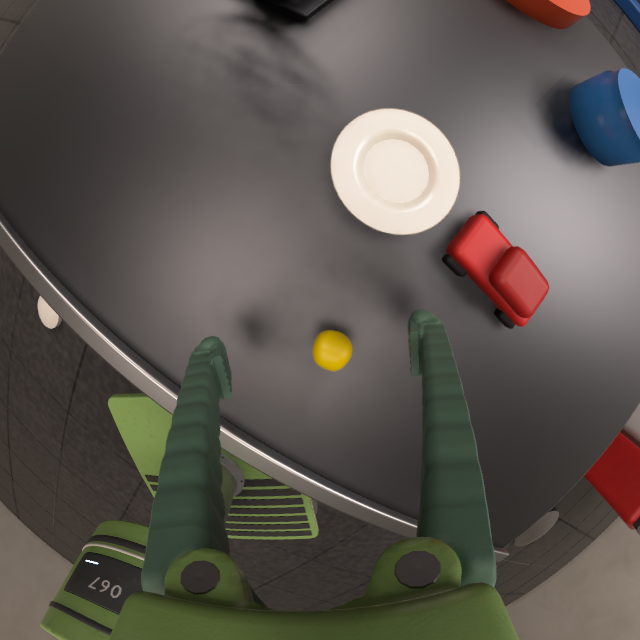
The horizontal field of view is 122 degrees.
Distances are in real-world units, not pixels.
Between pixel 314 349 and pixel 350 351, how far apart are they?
0.102 ft

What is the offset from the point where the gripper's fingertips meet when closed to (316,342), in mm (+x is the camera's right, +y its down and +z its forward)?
(-1, -2, 26)

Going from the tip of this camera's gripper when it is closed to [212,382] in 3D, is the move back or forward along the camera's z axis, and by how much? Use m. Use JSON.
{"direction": "back", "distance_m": 0.062}

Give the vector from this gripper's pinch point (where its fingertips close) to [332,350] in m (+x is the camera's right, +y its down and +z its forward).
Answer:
(0.013, 0.004, 0.022)

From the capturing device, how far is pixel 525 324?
25.6cm

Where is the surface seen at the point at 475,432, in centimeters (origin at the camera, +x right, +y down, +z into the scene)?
(19.1, 13.8, 31.9)

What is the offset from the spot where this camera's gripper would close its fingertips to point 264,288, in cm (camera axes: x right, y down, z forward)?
(-4.9, -5.1, 4.0)

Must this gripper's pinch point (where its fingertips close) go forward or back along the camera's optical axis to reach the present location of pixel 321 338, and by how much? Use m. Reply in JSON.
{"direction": "forward", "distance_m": 0.026}

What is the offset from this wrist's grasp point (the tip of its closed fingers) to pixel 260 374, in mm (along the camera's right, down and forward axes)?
(-58, 33, 62)

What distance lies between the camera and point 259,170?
0.802ft

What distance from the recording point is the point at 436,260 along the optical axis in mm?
266

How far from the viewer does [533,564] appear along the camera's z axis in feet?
6.05

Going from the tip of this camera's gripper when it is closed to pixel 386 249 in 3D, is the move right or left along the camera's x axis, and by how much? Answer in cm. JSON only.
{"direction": "right", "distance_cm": 6.2}

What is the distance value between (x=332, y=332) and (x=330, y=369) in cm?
3.3

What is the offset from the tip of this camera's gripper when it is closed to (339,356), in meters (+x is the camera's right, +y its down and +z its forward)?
(0.019, 0.009, 0.022)

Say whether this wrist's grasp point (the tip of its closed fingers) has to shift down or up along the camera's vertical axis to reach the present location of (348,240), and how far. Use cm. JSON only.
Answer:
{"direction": "up", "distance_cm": 9.3}

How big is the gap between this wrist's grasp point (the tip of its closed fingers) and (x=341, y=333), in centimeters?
4.4

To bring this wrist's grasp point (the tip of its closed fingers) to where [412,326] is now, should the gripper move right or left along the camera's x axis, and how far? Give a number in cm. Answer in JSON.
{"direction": "right", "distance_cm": 6.5}

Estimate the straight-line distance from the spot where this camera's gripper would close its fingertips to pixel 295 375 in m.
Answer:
0.07

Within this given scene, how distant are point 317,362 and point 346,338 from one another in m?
0.03
